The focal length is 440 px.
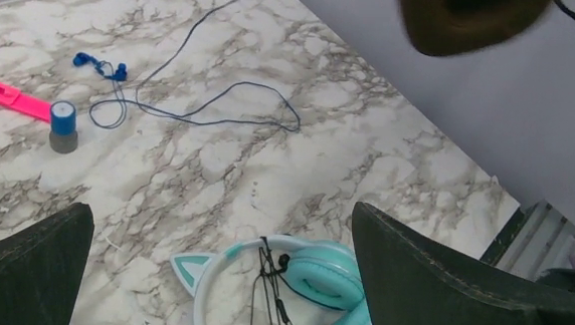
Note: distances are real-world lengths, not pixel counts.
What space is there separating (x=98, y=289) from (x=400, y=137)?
52.0cm

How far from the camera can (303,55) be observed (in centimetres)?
77.1

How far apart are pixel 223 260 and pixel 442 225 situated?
1.161ft

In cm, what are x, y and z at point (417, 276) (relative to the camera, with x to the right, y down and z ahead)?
(2.8, 2.5, 9.8)

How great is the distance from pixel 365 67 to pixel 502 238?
1.195ft

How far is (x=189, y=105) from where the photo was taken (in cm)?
61.2

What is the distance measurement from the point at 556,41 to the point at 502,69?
0.270 feet

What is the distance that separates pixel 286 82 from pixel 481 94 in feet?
1.074

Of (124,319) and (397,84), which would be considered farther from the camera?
(397,84)

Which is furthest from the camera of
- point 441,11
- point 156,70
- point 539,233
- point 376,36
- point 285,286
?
point 376,36

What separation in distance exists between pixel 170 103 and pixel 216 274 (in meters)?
0.255

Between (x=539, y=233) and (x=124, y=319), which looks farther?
(x=539, y=233)

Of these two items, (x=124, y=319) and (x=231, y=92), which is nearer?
(x=124, y=319)

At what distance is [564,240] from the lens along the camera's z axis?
742mm

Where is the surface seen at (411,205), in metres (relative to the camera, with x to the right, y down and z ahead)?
(0.181, 0.063, 0.665)

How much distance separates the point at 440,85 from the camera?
0.798 m

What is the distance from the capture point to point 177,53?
661 mm

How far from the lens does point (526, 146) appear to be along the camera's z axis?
0.752 m

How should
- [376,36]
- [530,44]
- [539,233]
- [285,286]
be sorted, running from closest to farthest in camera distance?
1. [285,286]
2. [530,44]
3. [539,233]
4. [376,36]

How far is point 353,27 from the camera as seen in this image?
2.804 feet

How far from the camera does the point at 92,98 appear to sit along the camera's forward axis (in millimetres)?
556

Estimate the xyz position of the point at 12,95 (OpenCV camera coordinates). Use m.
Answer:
(-0.340, -0.083, 0.501)

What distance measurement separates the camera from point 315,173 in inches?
24.74
